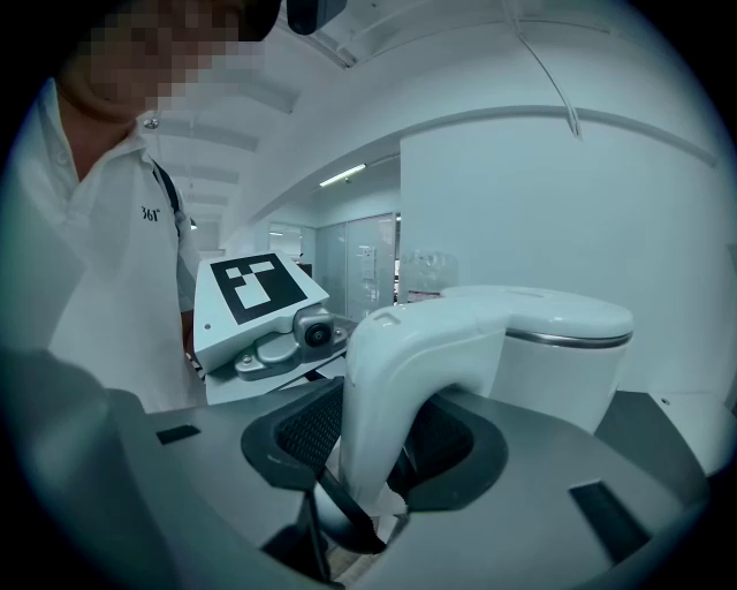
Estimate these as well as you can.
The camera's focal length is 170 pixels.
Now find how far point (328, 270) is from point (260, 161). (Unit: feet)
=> approximately 9.5 ft
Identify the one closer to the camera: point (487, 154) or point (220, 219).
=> point (487, 154)
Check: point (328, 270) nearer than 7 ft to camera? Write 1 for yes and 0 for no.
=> 0
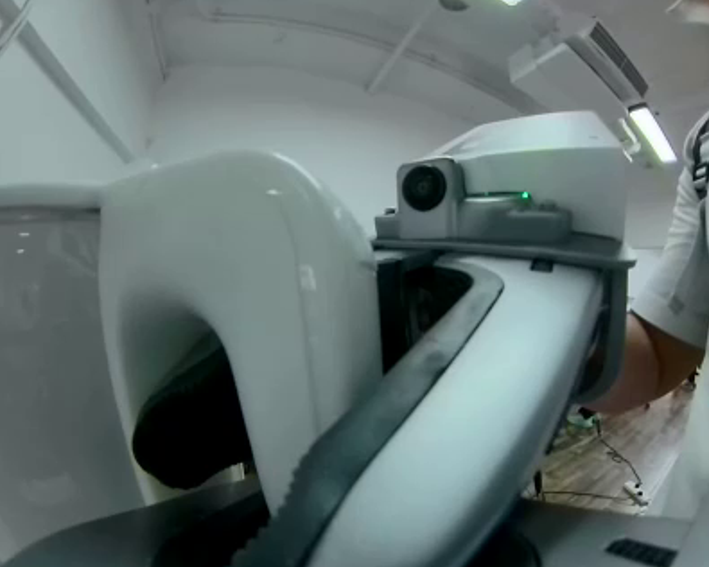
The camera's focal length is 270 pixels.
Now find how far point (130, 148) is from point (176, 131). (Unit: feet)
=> approximately 1.5 ft
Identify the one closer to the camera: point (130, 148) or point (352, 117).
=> point (130, 148)
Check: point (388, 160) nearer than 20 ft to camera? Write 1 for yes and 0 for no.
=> 1
